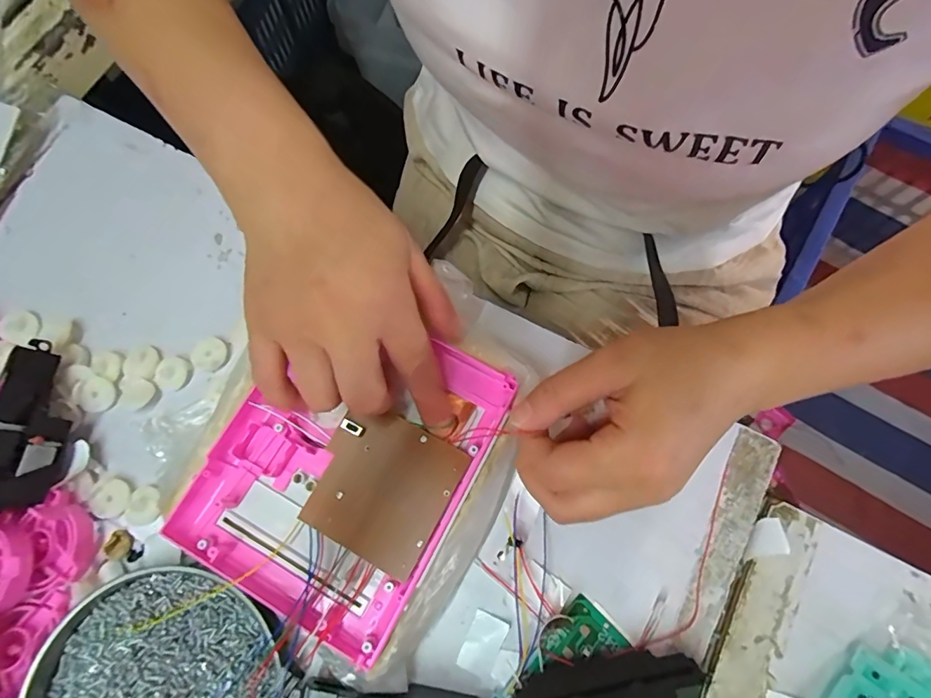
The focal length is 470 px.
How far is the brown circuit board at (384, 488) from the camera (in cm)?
25.2
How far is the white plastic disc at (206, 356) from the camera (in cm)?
31.5
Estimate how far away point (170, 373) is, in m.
0.31
